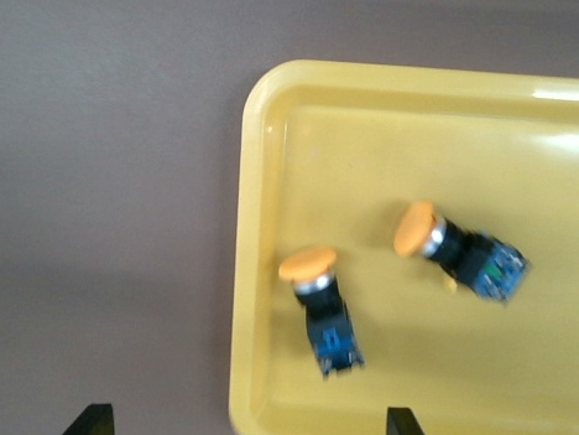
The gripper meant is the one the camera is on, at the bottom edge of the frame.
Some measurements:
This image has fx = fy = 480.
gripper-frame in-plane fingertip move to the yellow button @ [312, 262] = 1.1 in to the right, 1.2 in up
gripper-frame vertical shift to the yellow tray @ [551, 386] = 2.5 in down
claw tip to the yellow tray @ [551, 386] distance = 10.9 in
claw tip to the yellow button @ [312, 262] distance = 6.2 in
